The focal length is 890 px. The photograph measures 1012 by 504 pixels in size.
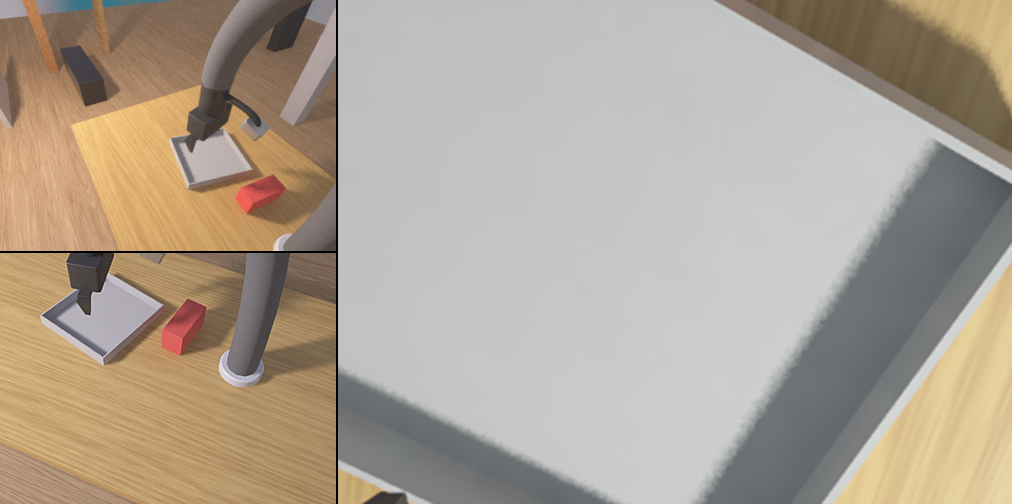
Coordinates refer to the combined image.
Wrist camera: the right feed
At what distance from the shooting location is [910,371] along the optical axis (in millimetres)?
250

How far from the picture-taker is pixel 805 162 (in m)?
0.25

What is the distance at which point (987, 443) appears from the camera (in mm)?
278

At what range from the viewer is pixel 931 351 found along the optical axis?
0.24 m

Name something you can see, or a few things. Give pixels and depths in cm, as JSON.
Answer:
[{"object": "tray", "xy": [571, 228], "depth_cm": 26.6}]

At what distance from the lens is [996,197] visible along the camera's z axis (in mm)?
242

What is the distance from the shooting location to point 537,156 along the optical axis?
10.19 inches

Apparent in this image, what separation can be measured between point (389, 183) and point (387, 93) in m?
0.03

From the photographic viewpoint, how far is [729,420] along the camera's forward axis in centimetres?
28.5

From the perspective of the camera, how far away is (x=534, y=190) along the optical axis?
0.26 meters

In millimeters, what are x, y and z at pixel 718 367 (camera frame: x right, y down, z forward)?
(14, 36, 278)

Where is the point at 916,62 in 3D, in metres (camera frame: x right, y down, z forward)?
(0.065, -0.051, 0.234)
